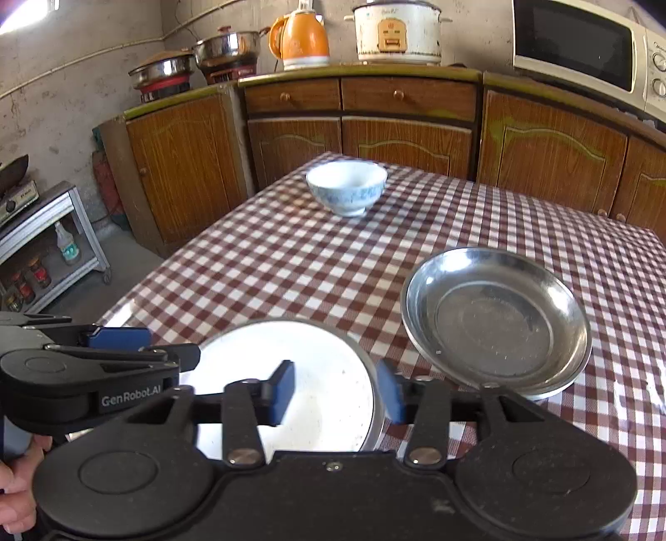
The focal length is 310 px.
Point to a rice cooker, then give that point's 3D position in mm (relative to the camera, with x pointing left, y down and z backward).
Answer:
(398, 33), at (-179, -719, -632)

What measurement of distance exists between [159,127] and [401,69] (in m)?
0.826

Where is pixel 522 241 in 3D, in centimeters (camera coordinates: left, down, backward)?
(-29.5, -7.6, -41.9)

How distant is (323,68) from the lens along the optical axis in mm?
714

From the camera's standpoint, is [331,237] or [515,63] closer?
[331,237]

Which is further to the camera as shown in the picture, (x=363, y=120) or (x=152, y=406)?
(x=363, y=120)

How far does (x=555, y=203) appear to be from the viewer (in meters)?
0.543

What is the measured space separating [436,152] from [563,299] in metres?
0.572

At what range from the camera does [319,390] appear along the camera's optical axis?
24.2 cm

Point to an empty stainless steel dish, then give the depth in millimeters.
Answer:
(495, 320), 303 millimeters

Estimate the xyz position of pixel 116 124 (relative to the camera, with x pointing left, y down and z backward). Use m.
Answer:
(0.856, -0.653, -0.862)

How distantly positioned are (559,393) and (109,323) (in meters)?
0.530

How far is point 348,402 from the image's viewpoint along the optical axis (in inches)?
8.64

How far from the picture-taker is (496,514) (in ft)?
0.118

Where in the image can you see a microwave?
[582,46]

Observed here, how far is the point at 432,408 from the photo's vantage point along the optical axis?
0.076 m

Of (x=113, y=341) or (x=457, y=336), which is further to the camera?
(x=457, y=336)

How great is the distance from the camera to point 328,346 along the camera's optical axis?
0.249m

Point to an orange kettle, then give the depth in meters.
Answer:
[302,40], 0.777 meters

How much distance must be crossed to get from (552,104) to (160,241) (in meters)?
1.453

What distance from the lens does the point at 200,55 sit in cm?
90.1
